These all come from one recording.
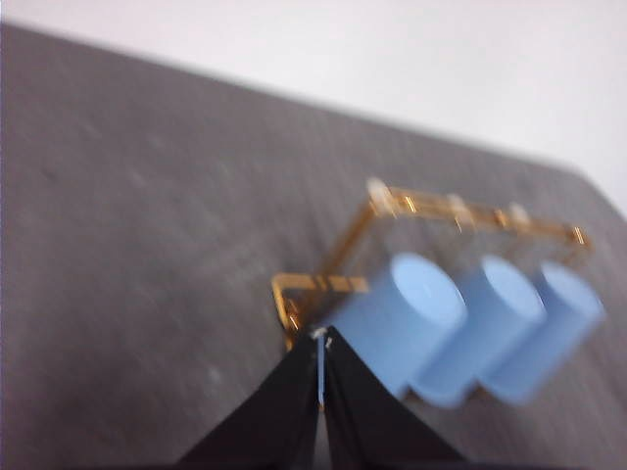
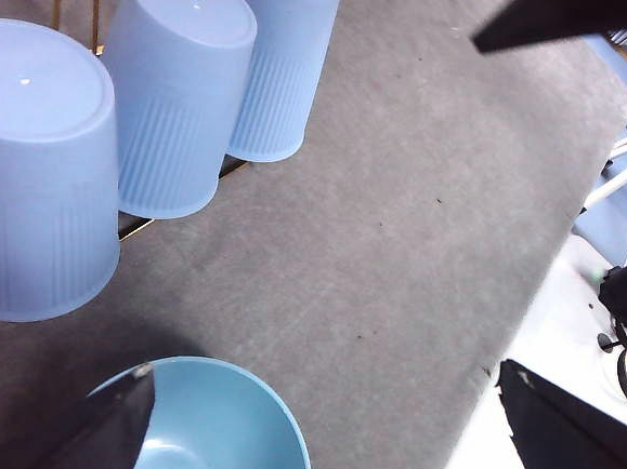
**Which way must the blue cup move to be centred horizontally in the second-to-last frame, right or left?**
Left

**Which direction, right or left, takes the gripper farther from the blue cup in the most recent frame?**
Right

